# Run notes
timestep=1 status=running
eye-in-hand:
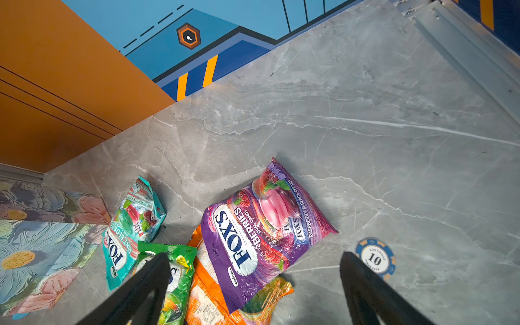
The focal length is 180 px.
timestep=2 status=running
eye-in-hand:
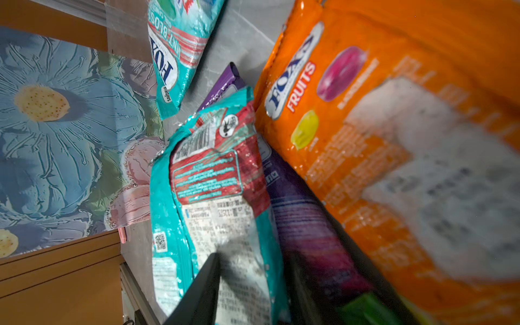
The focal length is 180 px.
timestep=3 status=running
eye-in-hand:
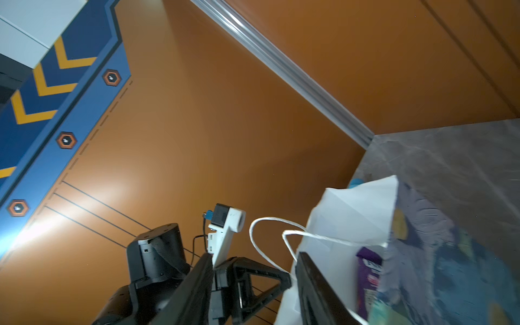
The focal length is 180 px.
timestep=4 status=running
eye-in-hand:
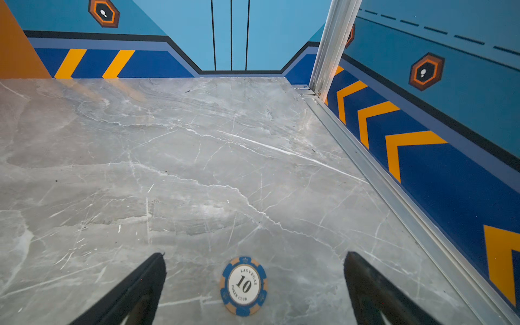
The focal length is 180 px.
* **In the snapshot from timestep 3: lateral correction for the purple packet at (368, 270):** right
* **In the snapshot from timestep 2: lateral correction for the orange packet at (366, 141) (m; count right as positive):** +0.037
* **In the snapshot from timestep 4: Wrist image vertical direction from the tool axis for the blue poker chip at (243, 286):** down
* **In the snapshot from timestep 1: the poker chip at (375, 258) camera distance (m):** 0.216
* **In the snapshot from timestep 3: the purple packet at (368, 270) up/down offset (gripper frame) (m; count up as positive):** -0.190
